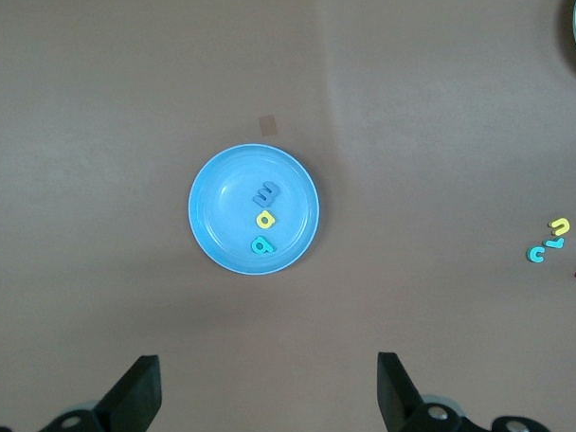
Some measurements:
Say how far the spot at column 228, row 69 is from the spot at column 338, row 140. Measure in centimetres. Round it. Leave out the unit.

20

Can you estimate how far the spot at column 75, row 154 is from the spot at column 60, row 82 in centimetres? Round it. Leave out the unit.

11

How much distance separates the camera from the spot at column 565, row 288 in centimetres? Round it. Leave out the unit.

57

Please compute the straight-line distance between the spot at column 351, row 208 and the spot at column 131, row 122. Measure in centimetres. Round it. Leave out the unit.

37

How far from the camera would you say the spot at column 131, row 122 is in centimetres? Round it. Leave out the unit.

58

Where along the depth axis is the spot at column 60, row 82, counting from the camera in centimetres? Round it. Leave out the unit.

58

Say the depth of the spot at column 228, row 69. Measure in centimetres. Round it. Leave out the unit.

56

What is the depth value of the spot at column 351, row 208 in centimetres? Round it. Leave out the unit.

57

